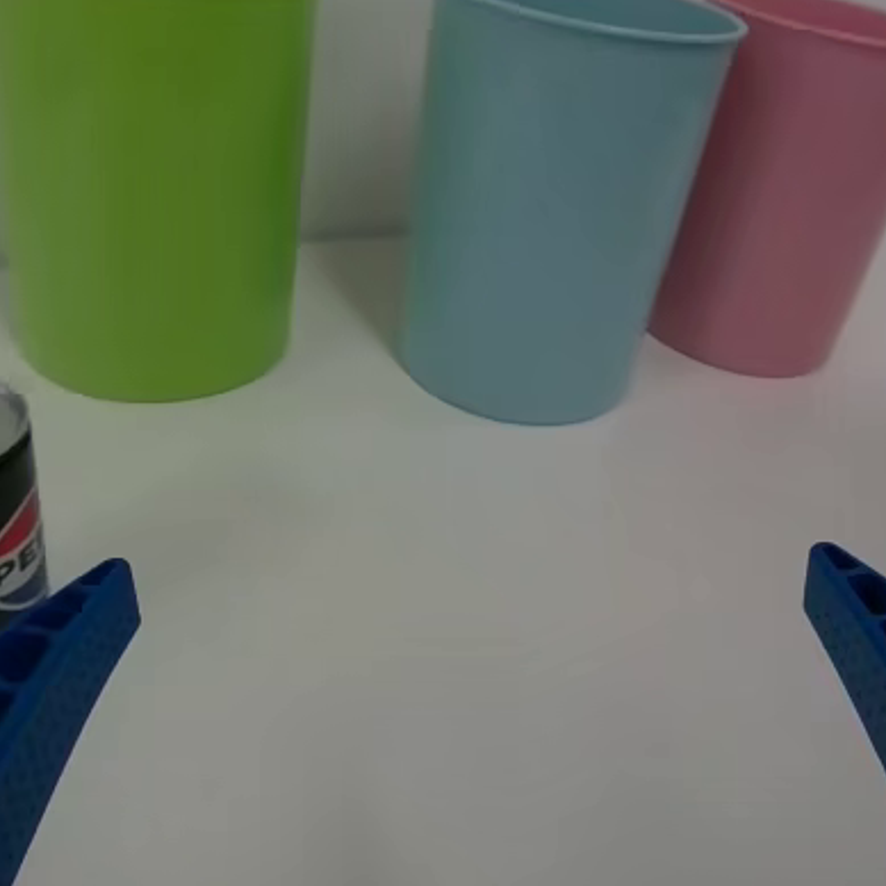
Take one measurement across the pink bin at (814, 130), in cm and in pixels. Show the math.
Real size ≈ 26.5 cm
Edges: (768, 375), (838, 1)
Size in pixels = √((838 − 768)² + (375 − 1)²) = 380 px
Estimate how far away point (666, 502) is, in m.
0.463
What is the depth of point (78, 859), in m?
0.266
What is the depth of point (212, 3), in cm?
37.7
